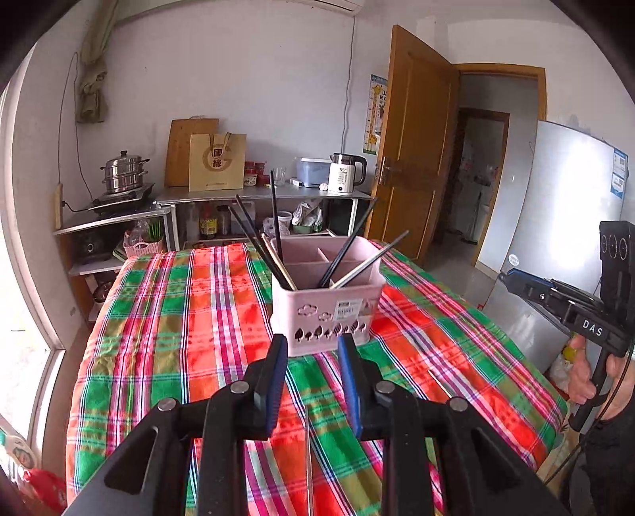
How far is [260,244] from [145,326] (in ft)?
0.86

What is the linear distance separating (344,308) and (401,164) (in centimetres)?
141.4

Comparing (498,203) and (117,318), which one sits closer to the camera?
(117,318)

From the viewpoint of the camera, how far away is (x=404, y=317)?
43.8 centimetres

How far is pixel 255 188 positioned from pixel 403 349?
1.22 meters

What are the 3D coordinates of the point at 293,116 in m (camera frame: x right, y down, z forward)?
(-0.148, -1.088, 1.381)

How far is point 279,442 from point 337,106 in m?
1.88

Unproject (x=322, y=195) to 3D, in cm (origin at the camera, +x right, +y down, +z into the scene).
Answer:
(4.0, -44.9, 127.8)

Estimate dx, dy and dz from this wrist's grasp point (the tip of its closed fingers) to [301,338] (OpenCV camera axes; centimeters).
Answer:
(-1.9, 5.0, 20.3)

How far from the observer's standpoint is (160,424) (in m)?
0.06

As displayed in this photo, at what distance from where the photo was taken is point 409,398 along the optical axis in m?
0.07

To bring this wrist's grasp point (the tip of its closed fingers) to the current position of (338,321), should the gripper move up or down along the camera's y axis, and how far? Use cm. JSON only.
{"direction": "down", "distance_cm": 2.6}

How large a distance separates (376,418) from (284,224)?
1.60m

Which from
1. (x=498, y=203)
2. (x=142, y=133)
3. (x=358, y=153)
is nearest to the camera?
(x=142, y=133)

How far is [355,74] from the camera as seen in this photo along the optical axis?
4.335ft

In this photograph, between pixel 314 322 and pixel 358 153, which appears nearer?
pixel 314 322

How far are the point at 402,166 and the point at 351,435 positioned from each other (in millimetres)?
1566

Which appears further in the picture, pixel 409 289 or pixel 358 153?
pixel 358 153

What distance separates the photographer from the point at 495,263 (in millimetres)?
2356

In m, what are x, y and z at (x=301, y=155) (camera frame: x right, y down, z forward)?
(-0.092, -0.851, 1.550)

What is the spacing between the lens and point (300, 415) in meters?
0.25

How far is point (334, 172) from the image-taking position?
1276 millimetres

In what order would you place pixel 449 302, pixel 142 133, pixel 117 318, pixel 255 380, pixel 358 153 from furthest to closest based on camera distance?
pixel 358 153
pixel 142 133
pixel 449 302
pixel 117 318
pixel 255 380

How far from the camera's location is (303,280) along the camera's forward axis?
1.094 ft

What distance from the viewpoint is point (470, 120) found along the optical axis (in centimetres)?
241.1

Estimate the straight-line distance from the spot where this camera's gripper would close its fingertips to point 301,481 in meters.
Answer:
0.18

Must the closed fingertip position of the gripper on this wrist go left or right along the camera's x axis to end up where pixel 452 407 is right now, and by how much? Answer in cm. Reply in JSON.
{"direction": "right", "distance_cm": 4.5}
